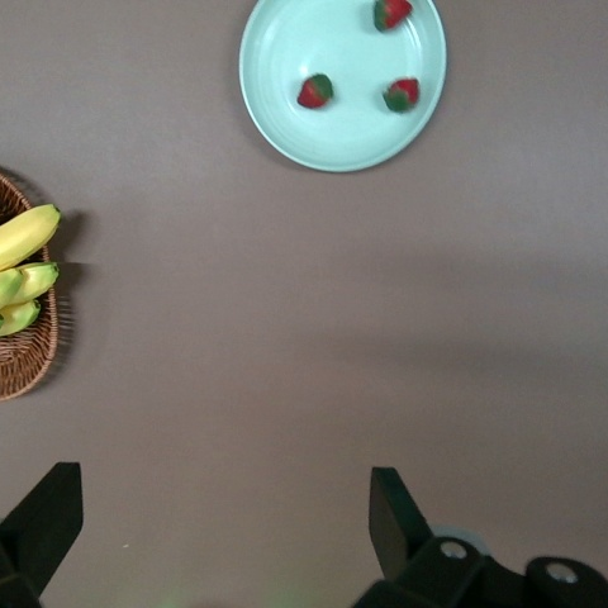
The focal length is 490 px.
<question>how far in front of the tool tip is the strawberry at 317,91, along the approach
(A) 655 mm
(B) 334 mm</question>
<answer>(B) 334 mm</answer>
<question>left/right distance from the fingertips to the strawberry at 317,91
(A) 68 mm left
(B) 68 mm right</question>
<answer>(B) 68 mm right</answer>
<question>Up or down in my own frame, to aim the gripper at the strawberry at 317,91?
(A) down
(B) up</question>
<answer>(B) up</answer>
